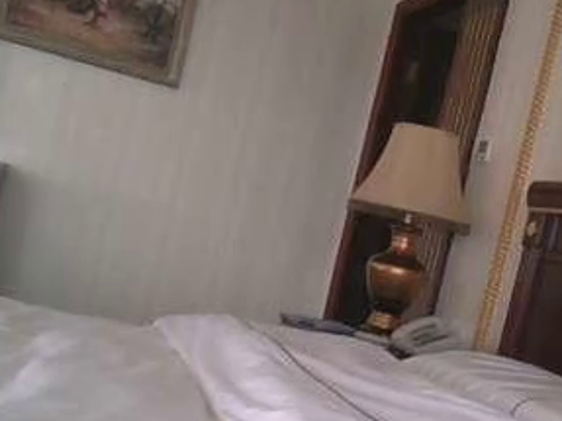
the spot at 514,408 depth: 5 ft
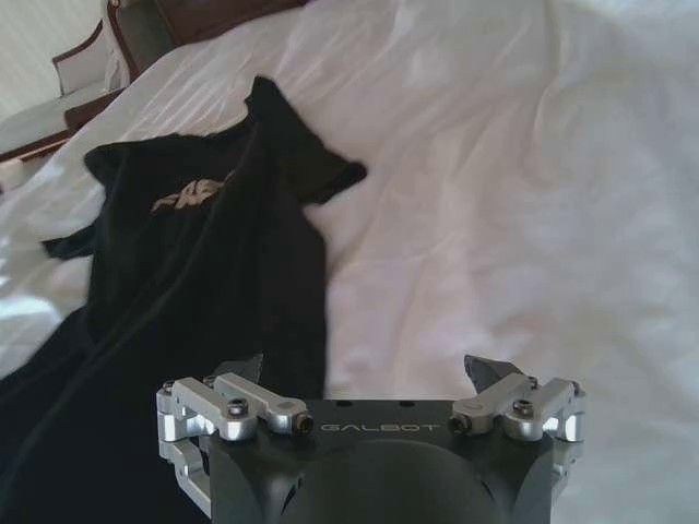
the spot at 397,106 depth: 2 ft
